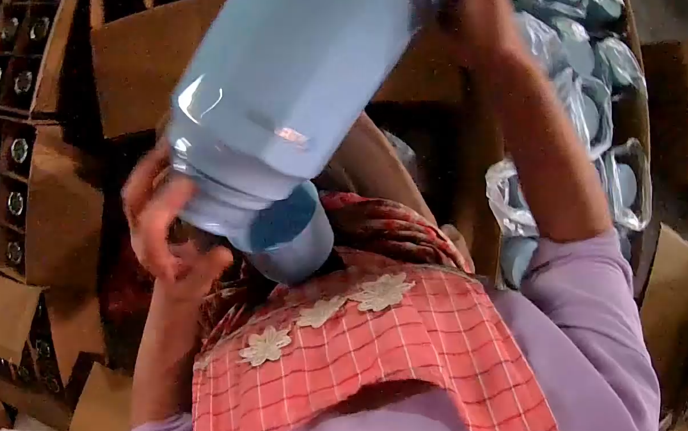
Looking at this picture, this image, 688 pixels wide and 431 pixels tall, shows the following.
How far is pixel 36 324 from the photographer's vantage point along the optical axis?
56.8cm

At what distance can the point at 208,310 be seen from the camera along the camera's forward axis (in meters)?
0.39

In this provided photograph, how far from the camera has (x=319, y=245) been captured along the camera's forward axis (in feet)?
1.14

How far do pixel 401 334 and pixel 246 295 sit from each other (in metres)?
0.23

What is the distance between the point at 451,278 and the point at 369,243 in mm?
126

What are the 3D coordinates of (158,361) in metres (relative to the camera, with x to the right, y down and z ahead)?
(-0.175, 0.140, 0.287)

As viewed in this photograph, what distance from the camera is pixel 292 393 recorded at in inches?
7.96

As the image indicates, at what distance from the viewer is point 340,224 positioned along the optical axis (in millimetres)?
380

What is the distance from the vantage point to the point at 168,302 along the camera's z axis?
0.28 m

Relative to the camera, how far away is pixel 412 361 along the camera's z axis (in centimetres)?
19.3

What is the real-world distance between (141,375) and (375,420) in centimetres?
24.6

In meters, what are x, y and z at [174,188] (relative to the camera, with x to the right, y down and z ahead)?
(-0.117, -0.020, 0.227)

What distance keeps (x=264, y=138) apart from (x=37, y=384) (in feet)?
3.14

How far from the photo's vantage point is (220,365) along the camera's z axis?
246 millimetres

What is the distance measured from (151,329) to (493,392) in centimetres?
29.7

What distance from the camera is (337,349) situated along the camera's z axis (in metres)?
0.23

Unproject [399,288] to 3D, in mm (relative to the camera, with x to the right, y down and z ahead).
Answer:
(40, 51, 247)
